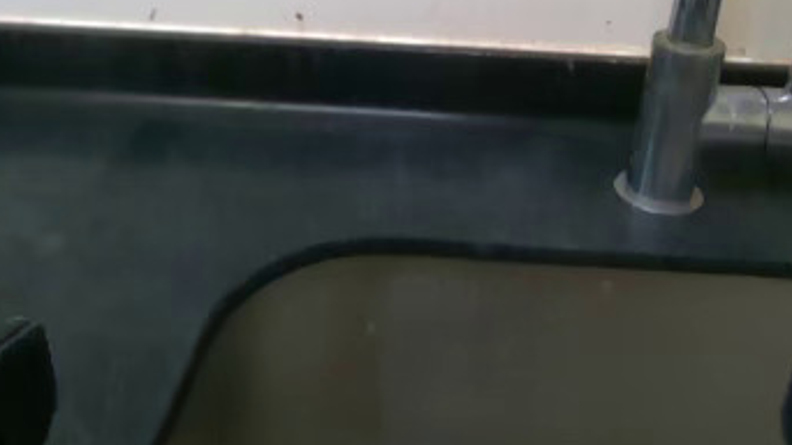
Which direction, right or left, would you tug the faucet to get it nearer the middle of the image?
(1) left (2) right

1

From the viewpoint of someone looking out from the camera, is the faucet on their right or left?
(1) left (2) right

2

